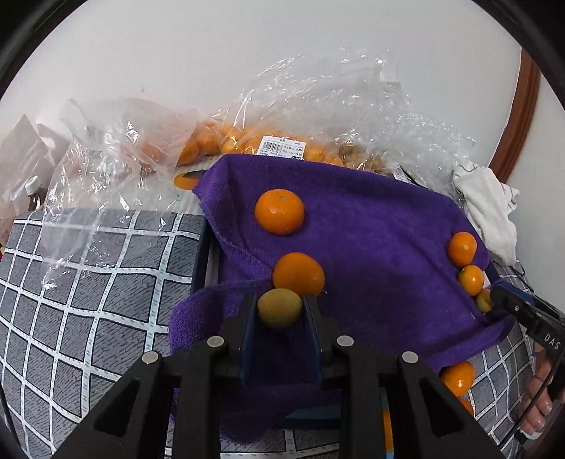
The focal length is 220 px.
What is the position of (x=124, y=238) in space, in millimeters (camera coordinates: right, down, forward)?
(-132, -6, 151)

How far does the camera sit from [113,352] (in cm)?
9.4

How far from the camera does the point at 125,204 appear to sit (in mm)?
168

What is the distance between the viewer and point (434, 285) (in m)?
0.174

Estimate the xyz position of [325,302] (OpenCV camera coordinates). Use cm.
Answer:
(3.3, 4.1, 14.7)

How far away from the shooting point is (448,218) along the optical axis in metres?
0.242

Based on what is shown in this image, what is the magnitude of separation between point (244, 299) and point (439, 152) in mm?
428

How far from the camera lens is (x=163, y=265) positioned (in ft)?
0.474

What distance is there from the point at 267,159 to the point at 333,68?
20.8cm

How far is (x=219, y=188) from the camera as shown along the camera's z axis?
16.4 cm

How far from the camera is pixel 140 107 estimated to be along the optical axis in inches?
6.96

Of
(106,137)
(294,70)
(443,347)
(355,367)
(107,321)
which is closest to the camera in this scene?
(355,367)

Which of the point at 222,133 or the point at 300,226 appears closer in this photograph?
the point at 300,226

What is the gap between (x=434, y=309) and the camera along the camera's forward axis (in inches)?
6.12

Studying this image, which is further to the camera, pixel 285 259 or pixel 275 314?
pixel 285 259

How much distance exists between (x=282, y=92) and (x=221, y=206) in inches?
8.59

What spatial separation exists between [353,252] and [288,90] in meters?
0.244

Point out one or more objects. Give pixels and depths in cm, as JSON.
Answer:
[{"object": "yellowish fruit", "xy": [280, 308], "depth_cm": 10.7}]
